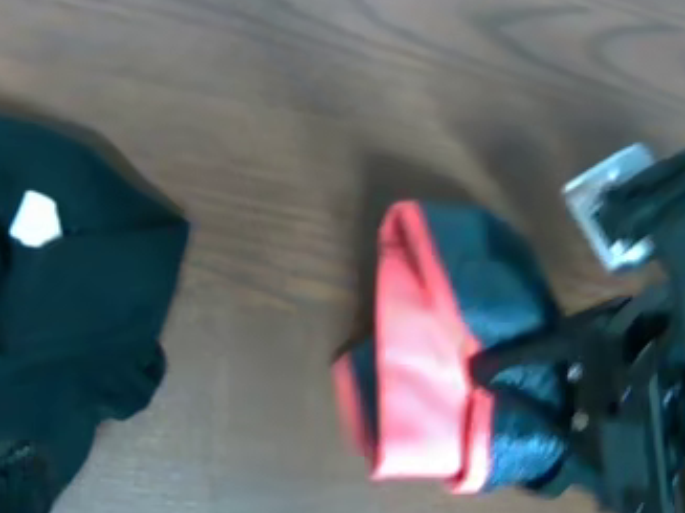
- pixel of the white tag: column 34, row 218
